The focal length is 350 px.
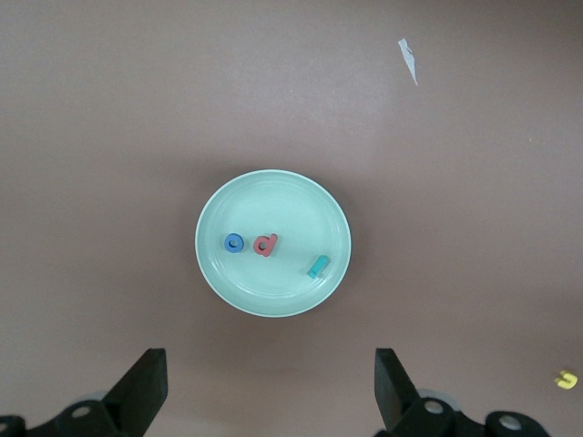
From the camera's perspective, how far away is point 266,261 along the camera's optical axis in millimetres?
478

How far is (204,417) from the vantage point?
0.551 m

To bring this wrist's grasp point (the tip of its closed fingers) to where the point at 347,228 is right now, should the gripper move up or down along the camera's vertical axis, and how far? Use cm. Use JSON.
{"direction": "up", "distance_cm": 5.4}

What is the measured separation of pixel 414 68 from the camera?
1.365 feet

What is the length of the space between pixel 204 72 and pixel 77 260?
30.7 centimetres

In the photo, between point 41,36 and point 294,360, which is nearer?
point 41,36

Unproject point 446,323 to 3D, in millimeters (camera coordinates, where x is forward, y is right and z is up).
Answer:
(504, 219, -145)

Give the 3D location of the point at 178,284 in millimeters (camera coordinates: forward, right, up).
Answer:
(491, -162, -86)

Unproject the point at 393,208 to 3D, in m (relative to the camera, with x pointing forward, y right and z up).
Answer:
(0.461, 0.129, 0.018)

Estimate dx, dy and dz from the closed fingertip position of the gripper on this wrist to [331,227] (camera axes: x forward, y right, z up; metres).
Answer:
(0.296, 0.058, 0.056)

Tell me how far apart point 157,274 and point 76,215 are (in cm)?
13.0

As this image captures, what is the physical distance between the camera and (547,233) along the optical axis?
1.534ft

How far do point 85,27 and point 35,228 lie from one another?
26.6 centimetres

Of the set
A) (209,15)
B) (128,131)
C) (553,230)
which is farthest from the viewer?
(553,230)

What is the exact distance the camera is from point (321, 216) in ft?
1.507

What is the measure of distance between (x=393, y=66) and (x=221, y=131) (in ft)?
0.722

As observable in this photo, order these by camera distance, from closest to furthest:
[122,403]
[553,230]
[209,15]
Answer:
[122,403]
[209,15]
[553,230]

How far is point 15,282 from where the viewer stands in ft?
1.613

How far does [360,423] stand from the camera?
55.2 cm

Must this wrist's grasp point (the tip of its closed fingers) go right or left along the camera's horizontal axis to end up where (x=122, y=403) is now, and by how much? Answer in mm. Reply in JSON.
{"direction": "left", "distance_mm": 46}

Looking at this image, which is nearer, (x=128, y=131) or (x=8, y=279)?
(x=128, y=131)

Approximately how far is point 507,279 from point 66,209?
605 millimetres

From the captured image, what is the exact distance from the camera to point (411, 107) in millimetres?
428

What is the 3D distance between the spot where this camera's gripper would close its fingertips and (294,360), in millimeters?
384

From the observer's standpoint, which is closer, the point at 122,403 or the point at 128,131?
the point at 122,403

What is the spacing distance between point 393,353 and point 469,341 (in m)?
0.446

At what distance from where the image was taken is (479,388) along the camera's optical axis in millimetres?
533
